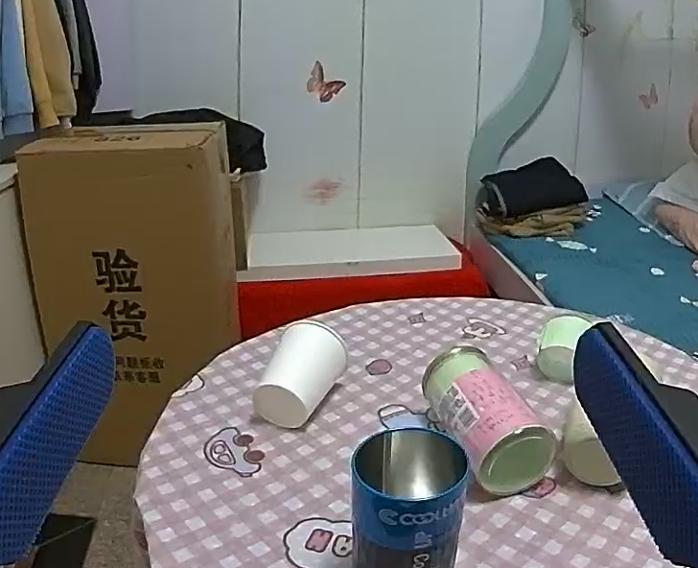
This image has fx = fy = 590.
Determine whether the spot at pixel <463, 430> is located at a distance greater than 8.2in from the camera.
yes
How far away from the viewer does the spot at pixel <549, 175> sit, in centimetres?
177.9cm
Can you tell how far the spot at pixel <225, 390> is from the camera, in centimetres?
58.2cm
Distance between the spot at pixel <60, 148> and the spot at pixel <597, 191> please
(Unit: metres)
1.823m
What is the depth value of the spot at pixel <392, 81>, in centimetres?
182.8cm
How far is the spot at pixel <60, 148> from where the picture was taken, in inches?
43.9in
